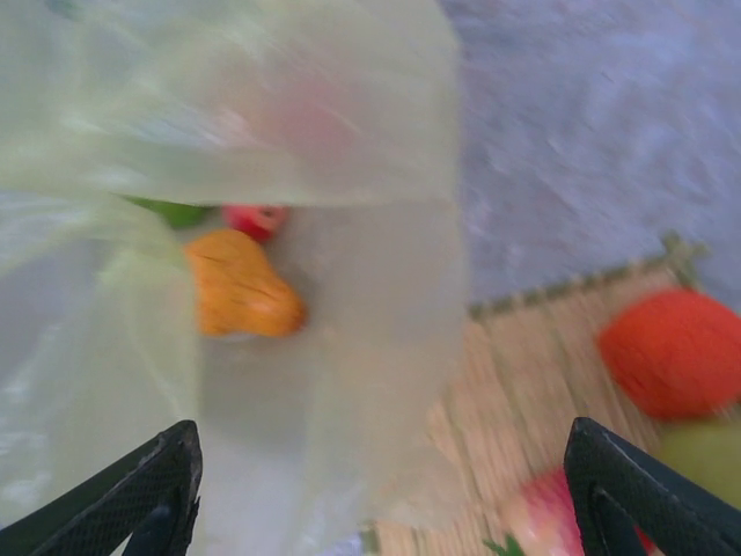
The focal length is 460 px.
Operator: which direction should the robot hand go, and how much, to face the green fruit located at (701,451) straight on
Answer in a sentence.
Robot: Shift 5.2 in right and 2.8 in down.
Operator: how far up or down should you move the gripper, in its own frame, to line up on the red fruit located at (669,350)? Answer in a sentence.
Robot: It's 1.6 in down in the gripper's frame.
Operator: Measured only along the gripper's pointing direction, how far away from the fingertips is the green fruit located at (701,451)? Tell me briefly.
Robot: 2.6 in ahead.
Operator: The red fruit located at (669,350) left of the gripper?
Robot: No
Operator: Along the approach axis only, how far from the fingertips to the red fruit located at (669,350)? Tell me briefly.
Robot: 3.6 in more.
